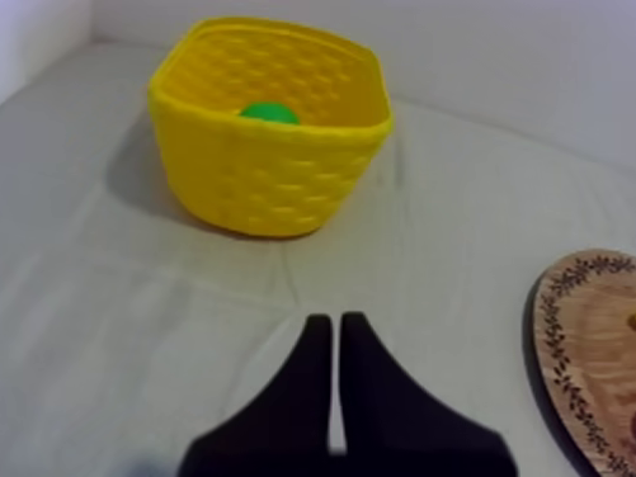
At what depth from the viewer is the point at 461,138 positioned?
0.65 m

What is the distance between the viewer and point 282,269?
1.307 ft

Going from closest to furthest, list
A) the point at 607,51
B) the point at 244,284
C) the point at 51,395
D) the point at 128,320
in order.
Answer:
the point at 51,395
the point at 128,320
the point at 244,284
the point at 607,51

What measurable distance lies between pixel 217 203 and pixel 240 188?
0.097 ft

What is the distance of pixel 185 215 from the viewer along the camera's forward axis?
425mm

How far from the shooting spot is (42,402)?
10.47 inches

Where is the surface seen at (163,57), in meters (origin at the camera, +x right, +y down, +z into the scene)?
(-0.223, -0.259, 0.647)

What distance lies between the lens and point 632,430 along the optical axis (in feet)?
1.05

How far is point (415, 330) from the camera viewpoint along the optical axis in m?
0.38

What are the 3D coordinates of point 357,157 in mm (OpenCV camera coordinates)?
(29, -61, 366)

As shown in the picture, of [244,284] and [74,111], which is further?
[74,111]

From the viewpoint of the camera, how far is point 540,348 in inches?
14.31

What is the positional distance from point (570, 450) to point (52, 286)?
41.1 cm

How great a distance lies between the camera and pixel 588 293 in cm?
43.4

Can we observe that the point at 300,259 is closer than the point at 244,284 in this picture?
No

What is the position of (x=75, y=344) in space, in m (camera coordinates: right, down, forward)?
(-0.168, 0.073, 0.304)

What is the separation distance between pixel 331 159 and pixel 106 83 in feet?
1.29

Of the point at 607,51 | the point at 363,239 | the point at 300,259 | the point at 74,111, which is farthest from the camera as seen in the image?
the point at 607,51

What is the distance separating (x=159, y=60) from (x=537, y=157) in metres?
0.56

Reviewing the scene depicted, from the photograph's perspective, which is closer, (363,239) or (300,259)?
(300,259)

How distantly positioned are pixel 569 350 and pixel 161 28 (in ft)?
2.18

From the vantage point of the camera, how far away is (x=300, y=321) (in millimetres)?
360

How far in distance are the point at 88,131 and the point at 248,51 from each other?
19.8 cm
